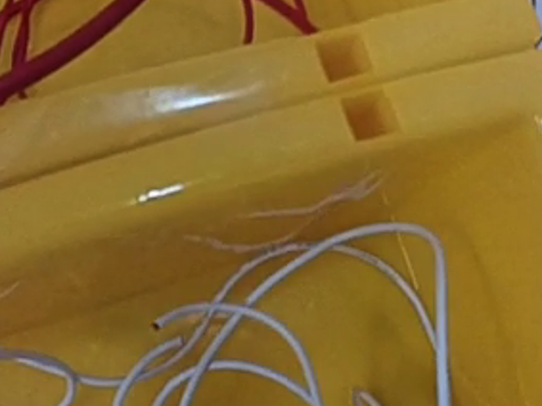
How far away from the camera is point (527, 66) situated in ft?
0.306

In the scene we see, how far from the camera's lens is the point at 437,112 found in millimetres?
90

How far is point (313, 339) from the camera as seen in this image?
0.513ft

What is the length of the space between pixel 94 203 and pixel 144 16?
0.101 meters

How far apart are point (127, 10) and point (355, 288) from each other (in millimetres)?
94

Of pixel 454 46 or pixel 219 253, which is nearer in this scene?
pixel 454 46

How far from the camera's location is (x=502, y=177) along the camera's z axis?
103 millimetres

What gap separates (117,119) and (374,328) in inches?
3.78

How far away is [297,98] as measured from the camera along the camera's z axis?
8.8cm

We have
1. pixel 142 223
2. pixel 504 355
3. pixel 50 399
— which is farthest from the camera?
pixel 50 399

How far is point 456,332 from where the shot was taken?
0.142 meters

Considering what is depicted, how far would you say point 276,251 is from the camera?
15.6cm

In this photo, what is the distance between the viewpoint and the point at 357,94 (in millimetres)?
89

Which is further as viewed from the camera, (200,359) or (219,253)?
(200,359)

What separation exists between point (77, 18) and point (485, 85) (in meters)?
0.118

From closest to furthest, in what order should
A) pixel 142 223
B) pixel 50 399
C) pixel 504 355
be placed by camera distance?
pixel 142 223, pixel 504 355, pixel 50 399

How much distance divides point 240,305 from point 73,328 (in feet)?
0.135

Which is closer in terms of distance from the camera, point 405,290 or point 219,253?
point 219,253

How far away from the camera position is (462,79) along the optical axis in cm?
9.1

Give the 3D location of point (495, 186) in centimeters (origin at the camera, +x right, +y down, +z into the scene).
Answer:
(3.8, -0.3, 10.7)

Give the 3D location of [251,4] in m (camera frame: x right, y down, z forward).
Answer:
(-0.006, -0.053, 0.170)

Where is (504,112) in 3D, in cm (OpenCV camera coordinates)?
(3.4, -1.4, 9.1)

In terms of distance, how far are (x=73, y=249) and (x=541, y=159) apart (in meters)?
0.069
